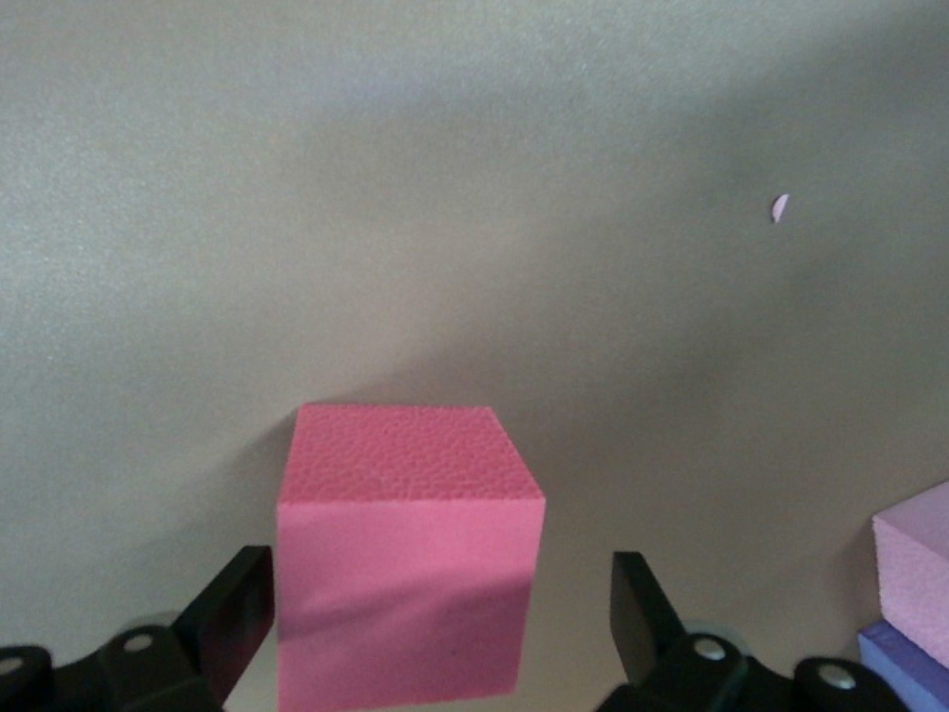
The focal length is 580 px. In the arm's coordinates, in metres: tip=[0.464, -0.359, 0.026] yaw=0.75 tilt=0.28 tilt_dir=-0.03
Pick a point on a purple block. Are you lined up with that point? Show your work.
Purple block: pixel (917, 678)
Going straight down, the gripper lands at: (443, 579)
Gap right in the picture: about 0.197 m
Gap up in the picture: about -0.091 m
Picture right, in the arm's axes = (cos(yaw), sin(yaw)) = (cos(0.75), sin(0.75)) = (0.732, 0.682)
Picture up, in the arm's axes = (-sin(yaw), cos(yaw)) = (-0.682, 0.732)
Move = gap right * picture right + gap up * picture up = 0.197 * (0.732, 0.682) + (-0.091) * (-0.682, 0.732) = (0.206, 0.068) m
Goal = tip + move = (0.464, -0.359) + (0.206, 0.068) = (0.670, -0.291) m
Distance to move = sqrt(0.206^2 + 0.068^2) = 0.217 m
Lined up (within 0.02 m)? 0.217 >= 0.02, so no
